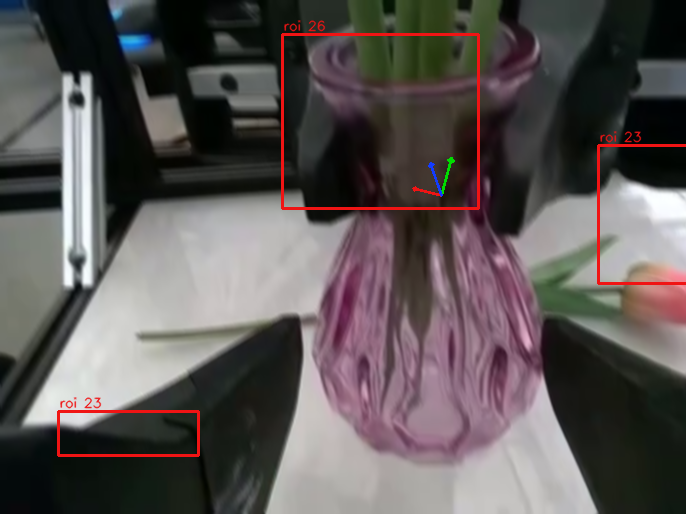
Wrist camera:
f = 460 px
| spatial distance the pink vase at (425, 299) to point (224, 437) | 4.3 centimeters |
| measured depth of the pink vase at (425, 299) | 8.8 centimeters |
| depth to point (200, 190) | 40.4 centimeters |
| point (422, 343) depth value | 9.1 centimeters |
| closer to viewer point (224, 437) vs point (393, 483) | point (224, 437) |
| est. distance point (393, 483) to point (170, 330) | 15.9 centimeters |
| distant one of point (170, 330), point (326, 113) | point (170, 330) |
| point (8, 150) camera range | 267.0 centimeters |
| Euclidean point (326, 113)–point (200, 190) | 34.7 centimeters |
